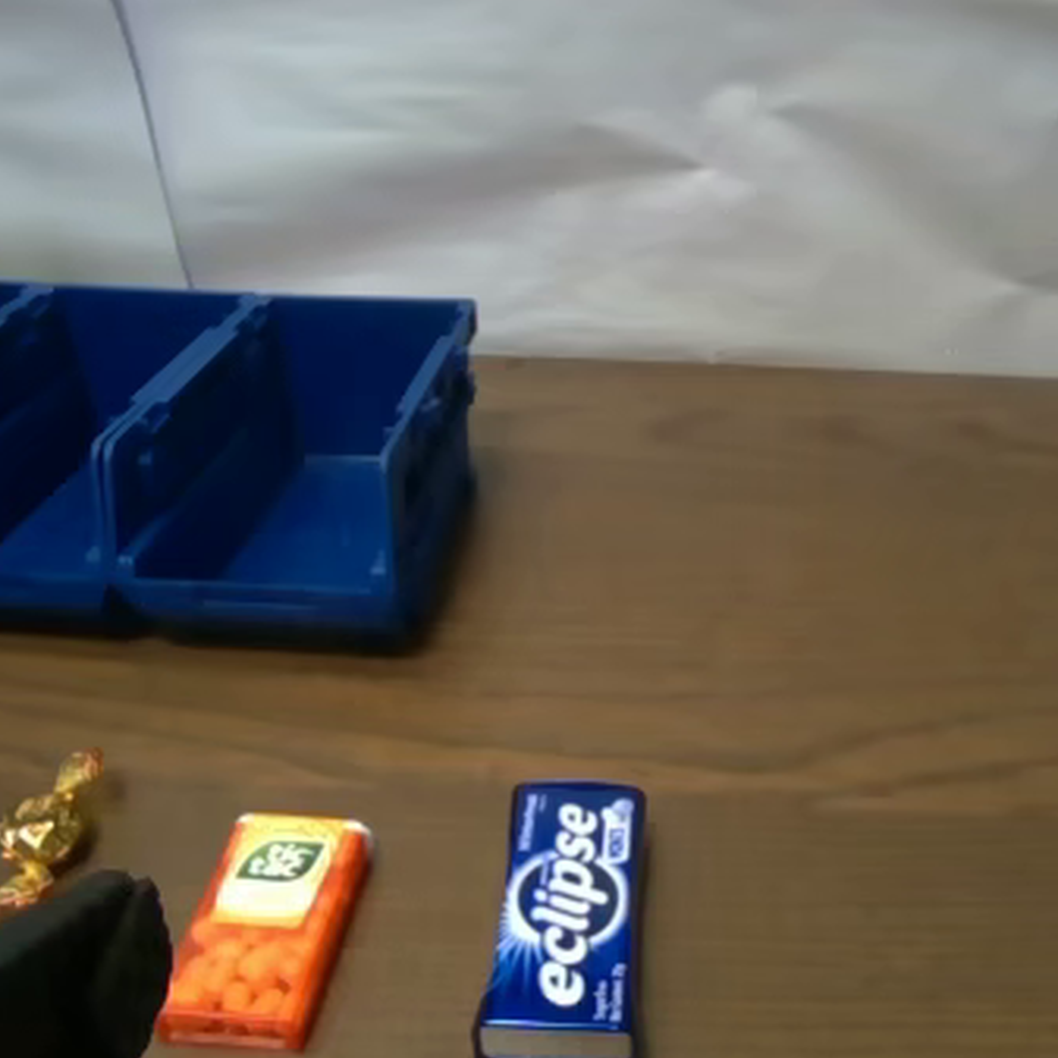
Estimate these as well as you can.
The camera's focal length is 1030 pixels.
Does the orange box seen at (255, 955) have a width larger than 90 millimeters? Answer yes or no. no
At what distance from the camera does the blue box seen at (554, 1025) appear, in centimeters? about 24.0 centimeters
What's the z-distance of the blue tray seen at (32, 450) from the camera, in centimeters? about 44.6 centimeters
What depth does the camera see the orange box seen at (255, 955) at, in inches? about 10.2 inches
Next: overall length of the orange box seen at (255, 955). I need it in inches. about 2.4 inches
